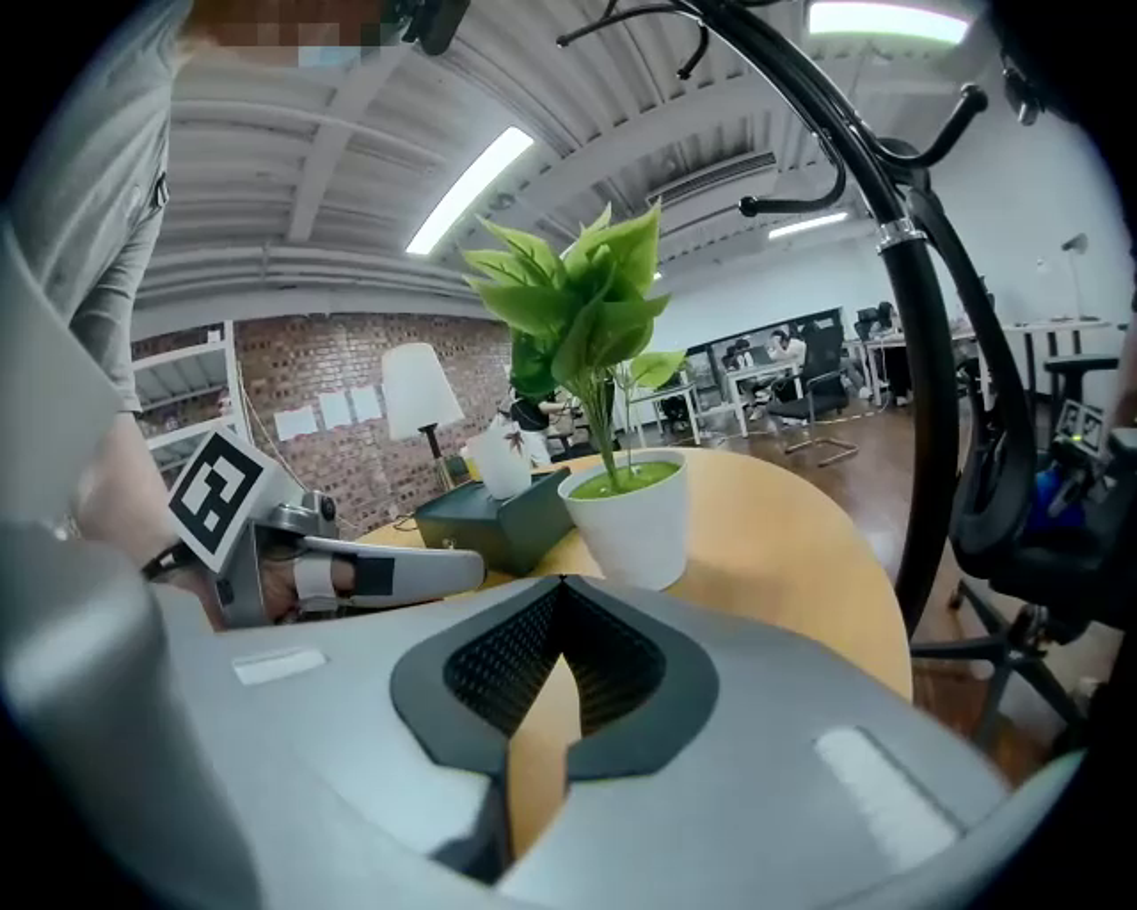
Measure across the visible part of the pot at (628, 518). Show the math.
Actual size: about 8.3 cm
Edge pixels: (585, 542), (687, 506)
Size in the image = sqrt((687 - 585)^2 + (542 - 506)^2) = 108 px
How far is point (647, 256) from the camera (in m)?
0.14
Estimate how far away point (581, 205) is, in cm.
236.1
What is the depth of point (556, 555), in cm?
30.7
